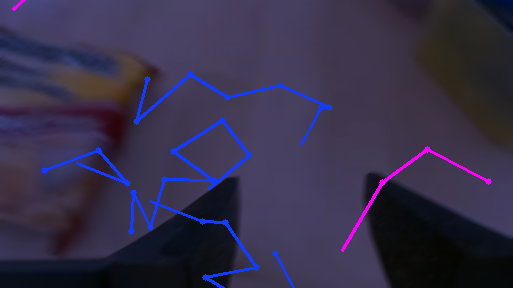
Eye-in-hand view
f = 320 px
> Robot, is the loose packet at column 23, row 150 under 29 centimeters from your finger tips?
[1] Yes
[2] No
1
